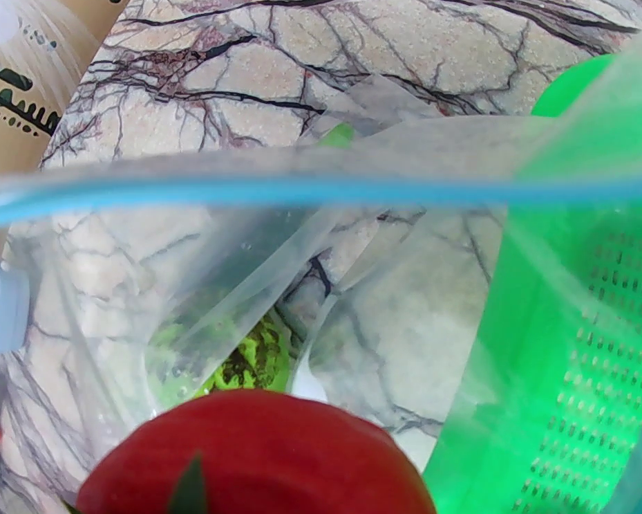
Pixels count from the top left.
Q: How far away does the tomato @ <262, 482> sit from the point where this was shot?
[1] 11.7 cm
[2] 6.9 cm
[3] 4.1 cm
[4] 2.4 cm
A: [2]
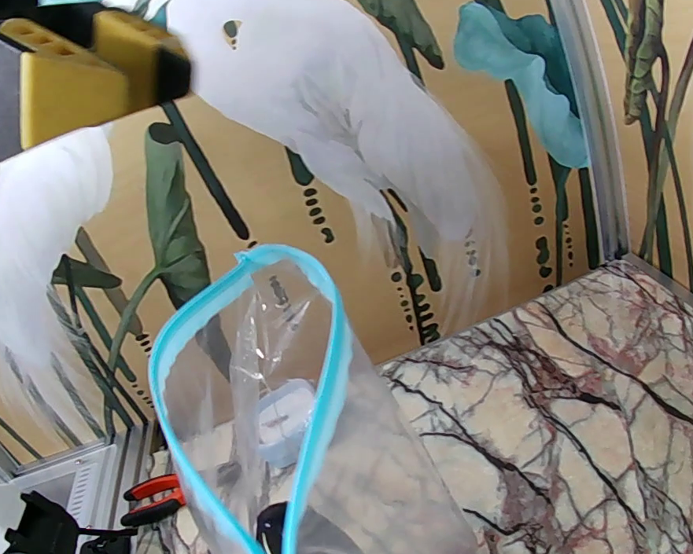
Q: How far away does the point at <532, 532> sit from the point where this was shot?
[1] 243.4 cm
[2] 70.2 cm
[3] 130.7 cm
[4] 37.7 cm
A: [4]
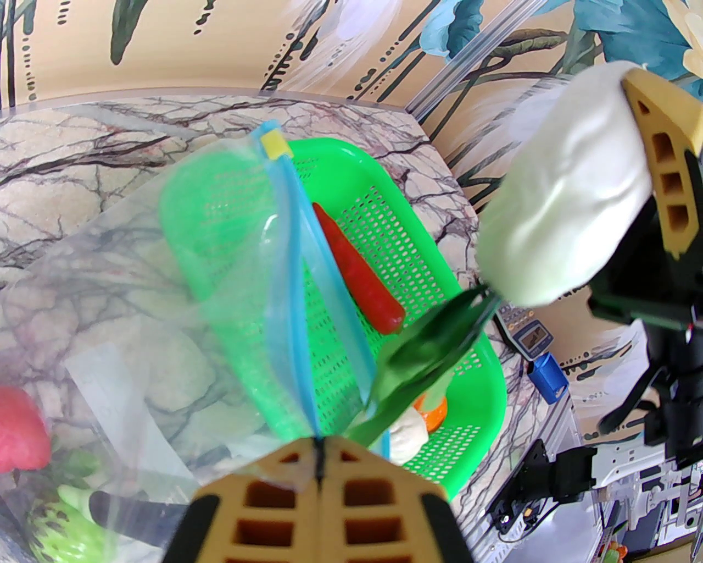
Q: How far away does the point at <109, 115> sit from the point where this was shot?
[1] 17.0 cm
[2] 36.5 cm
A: [2]
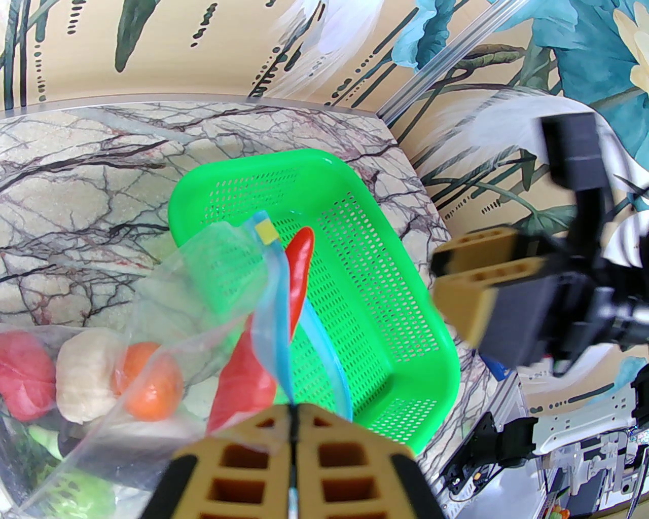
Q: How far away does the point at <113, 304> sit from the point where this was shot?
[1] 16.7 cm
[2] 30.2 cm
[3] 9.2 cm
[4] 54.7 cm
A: [2]
